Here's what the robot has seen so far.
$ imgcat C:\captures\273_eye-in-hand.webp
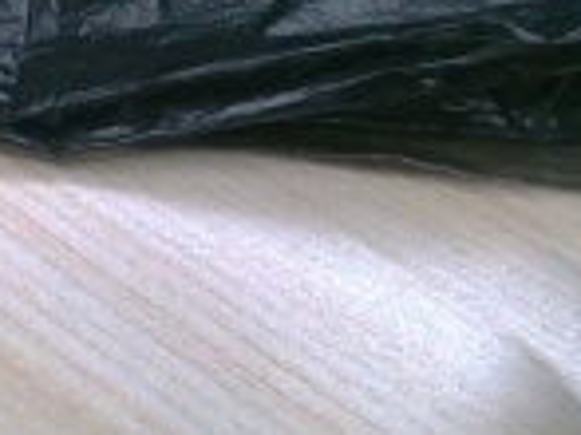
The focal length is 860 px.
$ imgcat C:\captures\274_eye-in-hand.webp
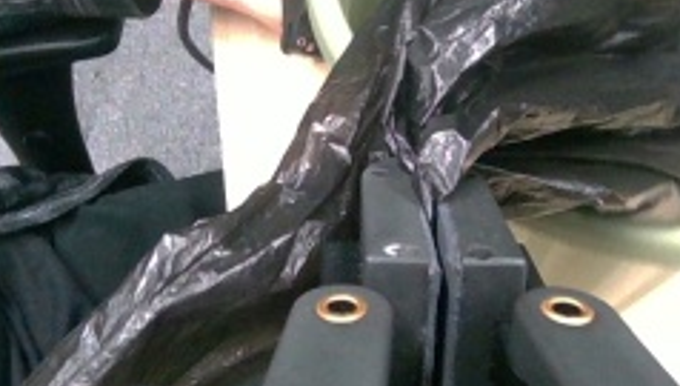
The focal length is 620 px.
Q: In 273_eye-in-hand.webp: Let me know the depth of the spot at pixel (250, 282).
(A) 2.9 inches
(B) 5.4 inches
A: B
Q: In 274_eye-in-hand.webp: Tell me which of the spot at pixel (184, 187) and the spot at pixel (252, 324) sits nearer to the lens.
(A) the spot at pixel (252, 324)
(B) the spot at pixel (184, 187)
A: A
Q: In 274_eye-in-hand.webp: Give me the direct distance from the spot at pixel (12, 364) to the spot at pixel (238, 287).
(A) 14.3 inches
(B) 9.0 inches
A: A
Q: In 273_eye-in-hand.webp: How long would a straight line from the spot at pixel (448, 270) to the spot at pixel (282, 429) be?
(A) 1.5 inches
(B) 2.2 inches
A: A
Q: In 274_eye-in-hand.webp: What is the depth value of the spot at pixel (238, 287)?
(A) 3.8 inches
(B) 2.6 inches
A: A
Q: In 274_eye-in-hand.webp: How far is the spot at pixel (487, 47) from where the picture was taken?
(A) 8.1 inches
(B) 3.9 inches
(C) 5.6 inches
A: B
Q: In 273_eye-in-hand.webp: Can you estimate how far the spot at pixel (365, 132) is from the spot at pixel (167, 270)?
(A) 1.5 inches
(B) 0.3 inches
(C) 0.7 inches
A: A
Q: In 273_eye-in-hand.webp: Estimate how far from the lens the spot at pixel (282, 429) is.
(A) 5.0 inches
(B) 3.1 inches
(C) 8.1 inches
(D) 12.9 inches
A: A
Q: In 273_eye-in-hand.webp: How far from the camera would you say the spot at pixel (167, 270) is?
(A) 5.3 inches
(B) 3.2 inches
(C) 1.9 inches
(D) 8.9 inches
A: A
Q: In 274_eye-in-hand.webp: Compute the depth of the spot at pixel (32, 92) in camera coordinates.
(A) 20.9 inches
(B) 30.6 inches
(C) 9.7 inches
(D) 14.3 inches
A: A
